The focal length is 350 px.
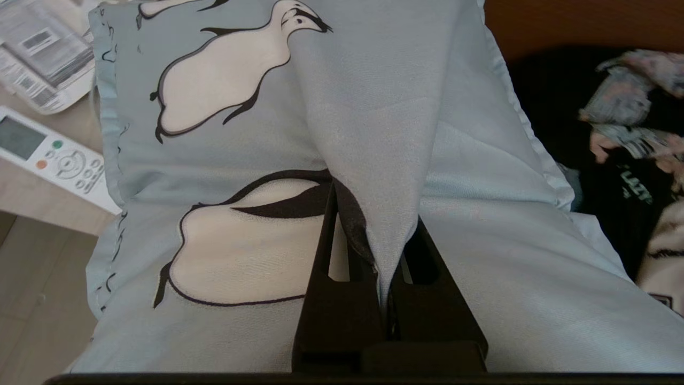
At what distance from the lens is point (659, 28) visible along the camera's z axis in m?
0.39

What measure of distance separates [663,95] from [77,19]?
73.9 cm

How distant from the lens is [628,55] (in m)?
0.42

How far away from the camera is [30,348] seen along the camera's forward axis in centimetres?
75.6

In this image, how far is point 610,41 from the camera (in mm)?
426

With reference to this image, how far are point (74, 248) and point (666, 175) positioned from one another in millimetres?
1129

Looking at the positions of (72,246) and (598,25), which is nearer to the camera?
(598,25)

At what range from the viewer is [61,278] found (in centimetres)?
79.7

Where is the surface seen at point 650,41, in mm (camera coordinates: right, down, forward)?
(367, -179, 407)

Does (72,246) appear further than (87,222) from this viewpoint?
Yes

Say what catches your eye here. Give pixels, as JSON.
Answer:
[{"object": "penguin pillow", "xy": [469, 177]}]

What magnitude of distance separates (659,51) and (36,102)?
75.0 cm

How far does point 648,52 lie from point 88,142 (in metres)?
0.68

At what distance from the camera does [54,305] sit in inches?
30.75

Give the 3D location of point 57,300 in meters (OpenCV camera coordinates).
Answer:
(-0.647, 0.246, 0.784)

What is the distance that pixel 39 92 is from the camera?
0.41m

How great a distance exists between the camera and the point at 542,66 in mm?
470

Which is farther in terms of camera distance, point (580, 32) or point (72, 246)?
point (72, 246)
